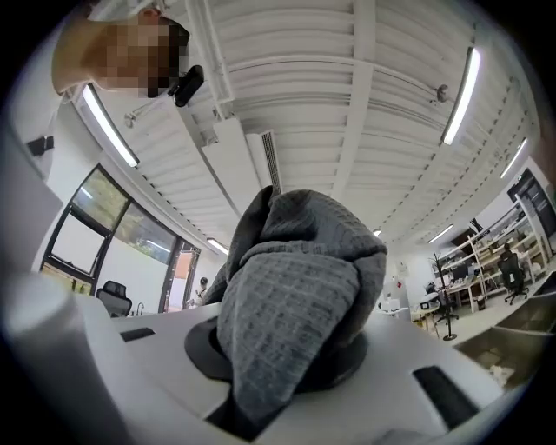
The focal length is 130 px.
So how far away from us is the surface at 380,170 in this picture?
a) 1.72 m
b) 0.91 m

a) 1.72 m

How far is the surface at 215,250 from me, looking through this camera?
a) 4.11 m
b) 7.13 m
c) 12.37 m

a) 4.11 m

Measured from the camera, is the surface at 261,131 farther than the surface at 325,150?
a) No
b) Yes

a) No

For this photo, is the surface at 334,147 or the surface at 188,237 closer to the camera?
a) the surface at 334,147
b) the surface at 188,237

a) the surface at 334,147

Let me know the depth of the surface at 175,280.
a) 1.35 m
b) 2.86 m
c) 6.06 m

b) 2.86 m

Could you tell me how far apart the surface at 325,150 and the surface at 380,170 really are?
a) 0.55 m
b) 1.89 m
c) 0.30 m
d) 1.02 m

d) 1.02 m

